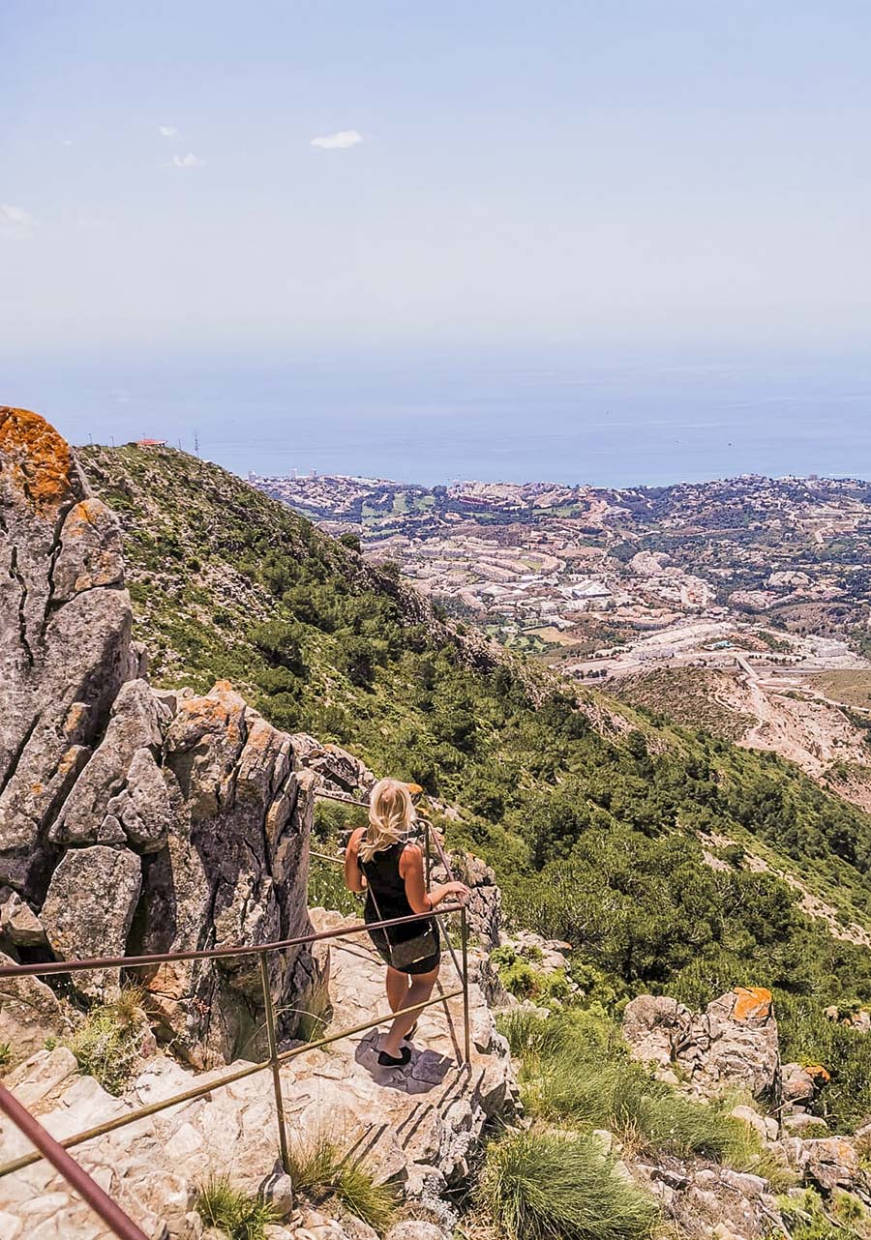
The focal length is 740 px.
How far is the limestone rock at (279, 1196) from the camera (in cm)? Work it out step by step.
Edges: (280, 1168), (280, 1218)
Real size ≈ 26.7 cm
Size in the image = 1218 - 1168 = 50 px
Distance = focal length * real size / size in the image = 740 * 26.7 / 50 = 395.2 cm
